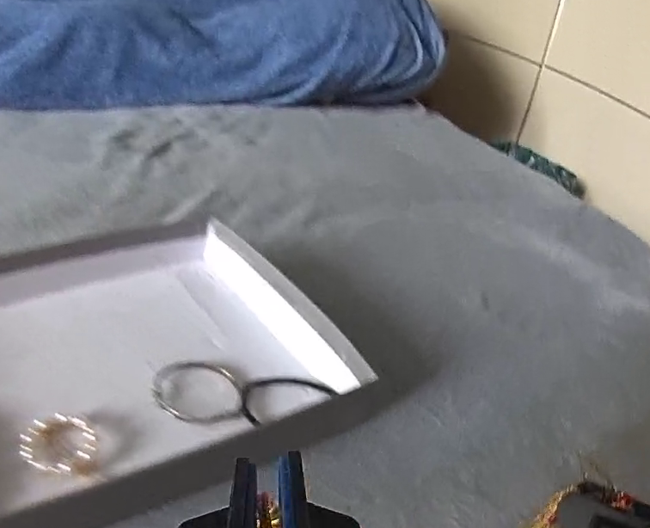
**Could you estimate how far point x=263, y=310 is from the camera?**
Roughly 35.4 centimeters.

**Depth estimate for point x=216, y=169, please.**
Its depth is about 58.4 centimeters.

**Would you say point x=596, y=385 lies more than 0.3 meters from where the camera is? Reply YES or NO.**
YES

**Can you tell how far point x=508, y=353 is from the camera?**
Somewhere near 39.2 centimeters.

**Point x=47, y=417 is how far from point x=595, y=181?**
I get 143.7 centimeters.

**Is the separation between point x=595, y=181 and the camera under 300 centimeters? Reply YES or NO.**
YES

